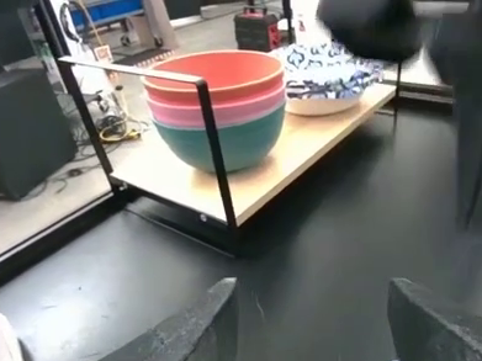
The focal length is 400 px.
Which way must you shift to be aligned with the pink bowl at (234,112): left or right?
Left

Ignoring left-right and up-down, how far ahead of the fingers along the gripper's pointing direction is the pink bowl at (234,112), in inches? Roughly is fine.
12 in

